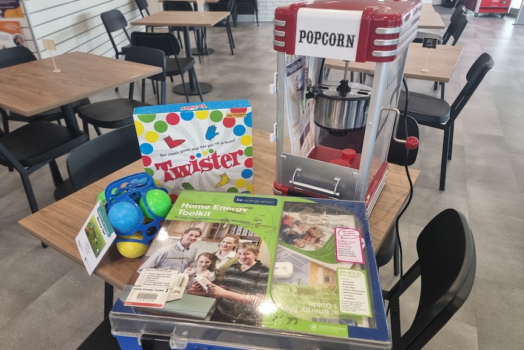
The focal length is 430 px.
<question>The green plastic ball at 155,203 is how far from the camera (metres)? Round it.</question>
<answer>0.92 m</answer>
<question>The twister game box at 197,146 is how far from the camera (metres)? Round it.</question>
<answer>1.00 m</answer>
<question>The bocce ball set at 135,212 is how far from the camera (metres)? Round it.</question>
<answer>0.88 m</answer>
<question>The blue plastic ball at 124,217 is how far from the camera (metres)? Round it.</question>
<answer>0.87 m</answer>
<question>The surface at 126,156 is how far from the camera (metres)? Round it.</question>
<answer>1.49 m</answer>
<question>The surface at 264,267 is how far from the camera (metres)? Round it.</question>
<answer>0.76 m</answer>
